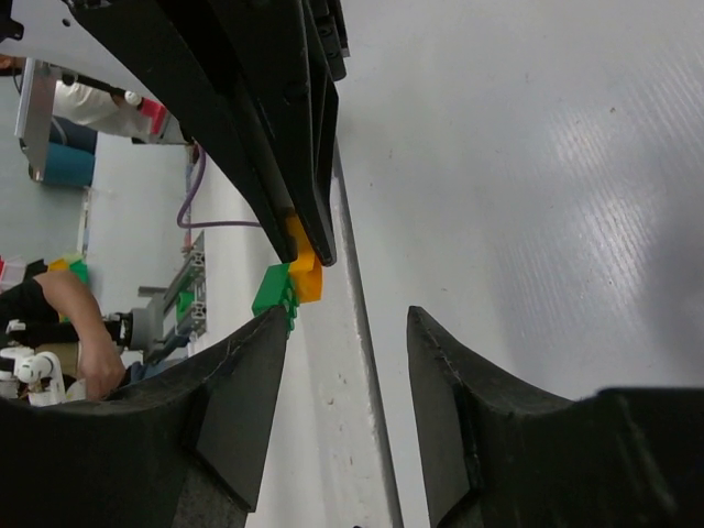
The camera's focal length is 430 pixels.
What is the depth value of point [338, 353] in cm?
~48.1 centimeters

Q: distance between point [58, 292] and point [662, 209] in cm?
~118.6 centimeters

the depth at point [662, 209] in cm?
~24.1 centimeters

More than 500 centimeters between the camera and point [72, 195]? Reply YES or NO.
NO

